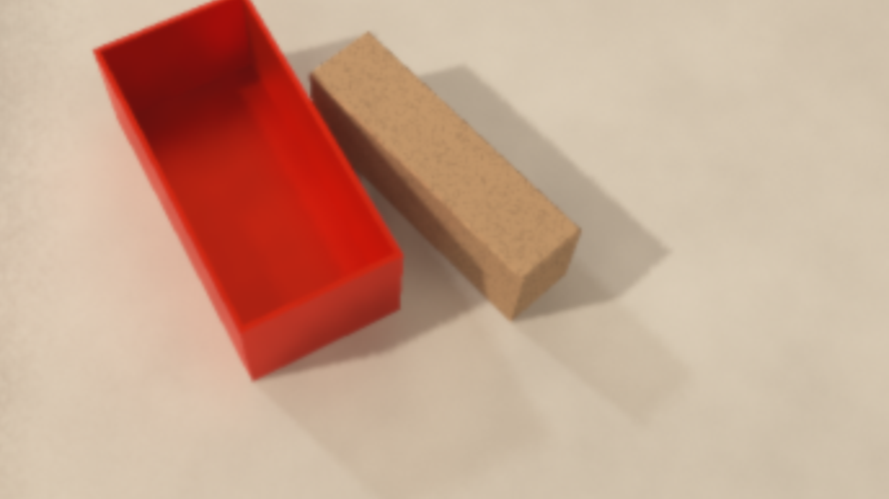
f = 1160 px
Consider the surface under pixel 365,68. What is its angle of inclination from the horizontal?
0°
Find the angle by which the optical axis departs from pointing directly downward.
26°
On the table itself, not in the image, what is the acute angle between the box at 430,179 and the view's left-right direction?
47°
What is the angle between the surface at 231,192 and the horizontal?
0°
